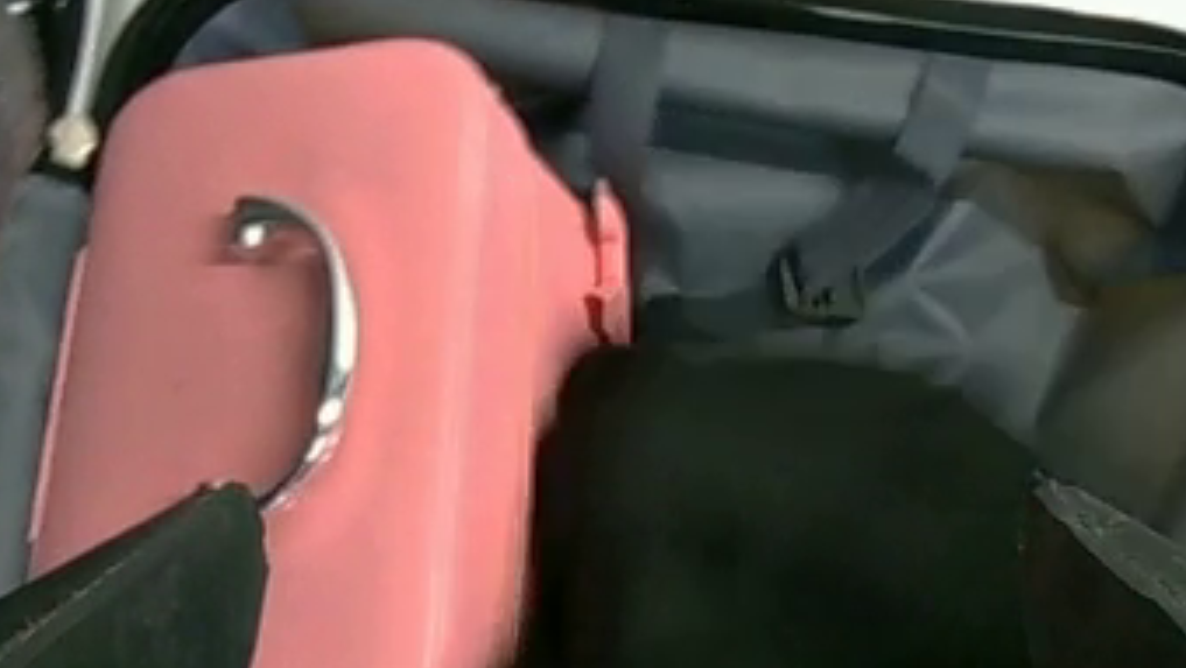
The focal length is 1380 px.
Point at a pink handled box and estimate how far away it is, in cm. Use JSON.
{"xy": [344, 288], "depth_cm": 34.9}
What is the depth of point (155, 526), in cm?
12.9
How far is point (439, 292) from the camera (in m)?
0.35
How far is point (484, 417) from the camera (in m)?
0.36
